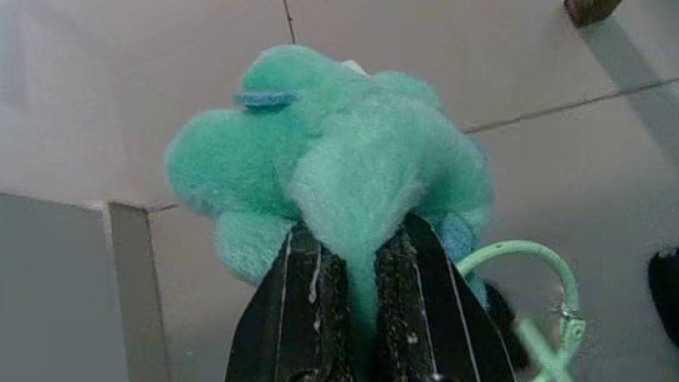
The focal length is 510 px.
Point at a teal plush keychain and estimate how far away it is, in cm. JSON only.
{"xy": [332, 146], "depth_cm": 9.4}
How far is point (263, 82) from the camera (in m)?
0.126
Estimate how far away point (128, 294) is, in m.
0.718
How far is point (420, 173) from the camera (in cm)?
9.3
